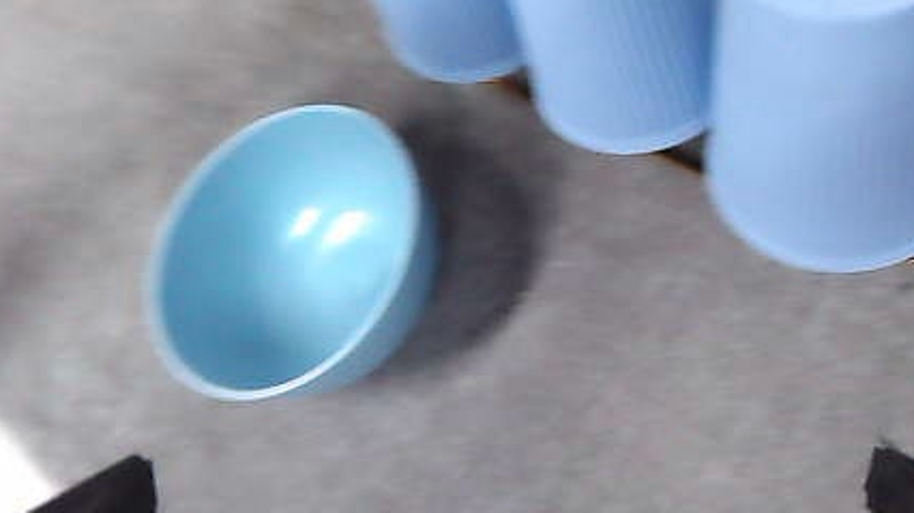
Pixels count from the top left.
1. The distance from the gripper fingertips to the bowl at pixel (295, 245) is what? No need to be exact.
about 0.31 metres
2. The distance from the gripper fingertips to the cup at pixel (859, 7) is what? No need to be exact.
about 0.14 metres
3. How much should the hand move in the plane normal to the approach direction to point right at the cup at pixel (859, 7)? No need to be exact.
right: 0.07 metres / up: 0.05 metres
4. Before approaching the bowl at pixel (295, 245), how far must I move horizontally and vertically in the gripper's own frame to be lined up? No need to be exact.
left: 0.09 metres / down: 0.08 metres
